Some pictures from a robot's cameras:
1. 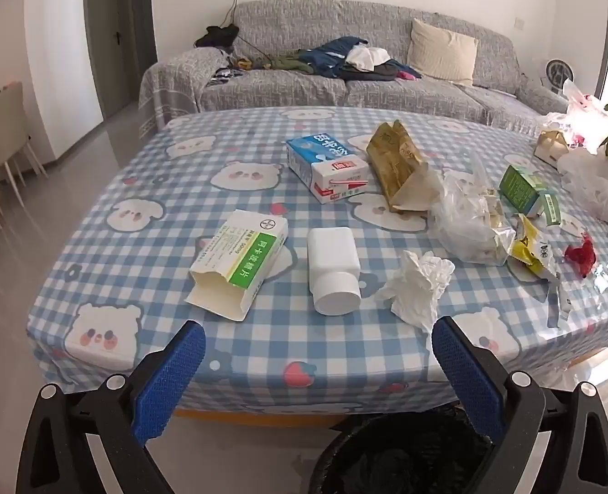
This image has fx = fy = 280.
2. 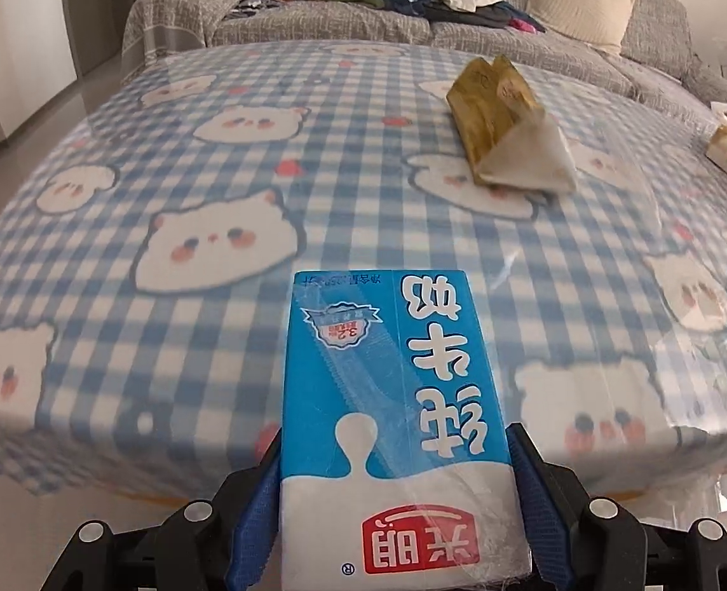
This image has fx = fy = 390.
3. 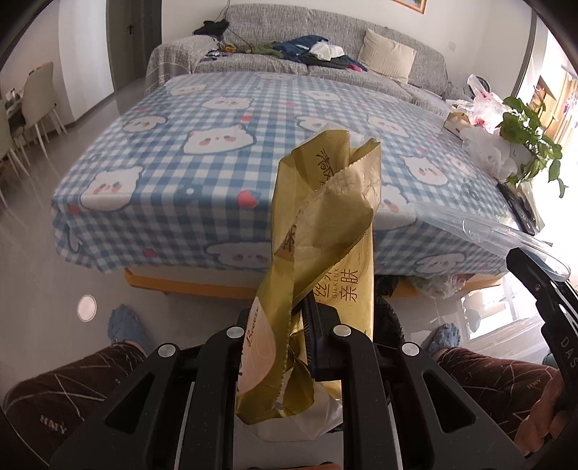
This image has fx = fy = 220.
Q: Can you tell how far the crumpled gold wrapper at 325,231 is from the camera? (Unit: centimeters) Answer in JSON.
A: {"estimate_cm": 8.2}
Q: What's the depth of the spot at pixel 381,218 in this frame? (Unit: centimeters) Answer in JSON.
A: {"estimate_cm": 24.1}
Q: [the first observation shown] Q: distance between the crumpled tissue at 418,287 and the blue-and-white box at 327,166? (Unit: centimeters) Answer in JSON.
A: {"estimate_cm": 18.0}
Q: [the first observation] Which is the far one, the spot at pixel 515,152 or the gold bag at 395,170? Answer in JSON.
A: {"estimate": "spot at pixel 515,152"}
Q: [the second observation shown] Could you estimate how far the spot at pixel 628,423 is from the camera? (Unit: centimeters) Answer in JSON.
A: {"estimate_cm": 15.4}
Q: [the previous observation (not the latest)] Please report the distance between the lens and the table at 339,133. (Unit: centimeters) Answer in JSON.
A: {"estimate_cm": 30.5}
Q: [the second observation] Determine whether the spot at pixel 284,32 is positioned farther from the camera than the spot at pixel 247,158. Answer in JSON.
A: {"estimate": true}
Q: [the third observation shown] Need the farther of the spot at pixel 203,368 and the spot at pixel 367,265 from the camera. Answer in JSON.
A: {"estimate": "spot at pixel 367,265"}
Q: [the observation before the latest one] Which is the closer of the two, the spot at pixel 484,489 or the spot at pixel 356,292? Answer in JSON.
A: {"estimate": "spot at pixel 484,489"}
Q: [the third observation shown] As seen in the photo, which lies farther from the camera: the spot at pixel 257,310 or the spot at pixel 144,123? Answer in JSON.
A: {"estimate": "spot at pixel 144,123"}
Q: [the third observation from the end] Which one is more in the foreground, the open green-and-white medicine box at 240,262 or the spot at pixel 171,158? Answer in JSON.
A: {"estimate": "open green-and-white medicine box at 240,262"}
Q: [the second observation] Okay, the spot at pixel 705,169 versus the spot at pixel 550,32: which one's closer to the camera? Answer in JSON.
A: {"estimate": "spot at pixel 705,169"}
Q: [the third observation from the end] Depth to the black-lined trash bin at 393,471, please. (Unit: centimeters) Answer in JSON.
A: {"estimate_cm": 42.5}
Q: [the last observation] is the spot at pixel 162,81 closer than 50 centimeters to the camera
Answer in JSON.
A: {"estimate": false}
